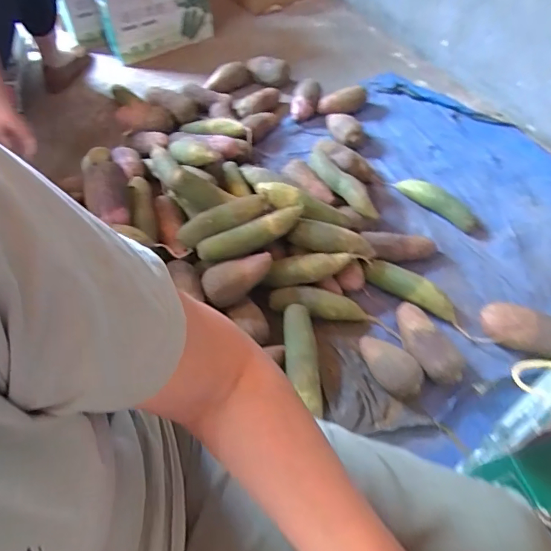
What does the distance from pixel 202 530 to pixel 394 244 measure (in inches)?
27.08

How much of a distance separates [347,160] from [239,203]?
308 mm

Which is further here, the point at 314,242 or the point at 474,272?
the point at 474,272

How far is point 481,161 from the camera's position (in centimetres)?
110.6

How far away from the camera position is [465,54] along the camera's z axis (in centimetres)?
124.1

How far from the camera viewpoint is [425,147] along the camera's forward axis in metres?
1.170

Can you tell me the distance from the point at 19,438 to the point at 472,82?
1.423 meters

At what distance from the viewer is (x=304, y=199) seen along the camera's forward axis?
89.6cm

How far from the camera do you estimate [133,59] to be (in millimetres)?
1274

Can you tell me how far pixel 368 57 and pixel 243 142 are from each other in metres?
0.665

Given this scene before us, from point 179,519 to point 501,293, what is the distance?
82.5 cm

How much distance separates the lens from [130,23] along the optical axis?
118.2 centimetres

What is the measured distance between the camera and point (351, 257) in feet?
2.864

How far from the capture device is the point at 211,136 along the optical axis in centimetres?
102.7

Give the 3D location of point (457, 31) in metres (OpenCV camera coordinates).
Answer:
(0.521, -0.712, 1.225)

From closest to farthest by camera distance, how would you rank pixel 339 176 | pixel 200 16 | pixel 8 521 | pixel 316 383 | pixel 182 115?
pixel 8 521 < pixel 316 383 < pixel 339 176 < pixel 182 115 < pixel 200 16

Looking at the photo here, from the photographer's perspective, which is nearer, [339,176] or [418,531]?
[418,531]

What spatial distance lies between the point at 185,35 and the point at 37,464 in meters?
1.420

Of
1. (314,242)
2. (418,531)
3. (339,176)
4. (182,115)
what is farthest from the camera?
(182,115)

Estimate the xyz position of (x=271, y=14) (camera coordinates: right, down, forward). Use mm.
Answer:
(-15, -931, 1462)

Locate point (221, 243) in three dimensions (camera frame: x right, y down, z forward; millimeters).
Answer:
(-103, -66, 813)

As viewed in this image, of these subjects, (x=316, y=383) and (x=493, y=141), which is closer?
(x=316, y=383)

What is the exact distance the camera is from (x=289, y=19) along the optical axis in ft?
4.825
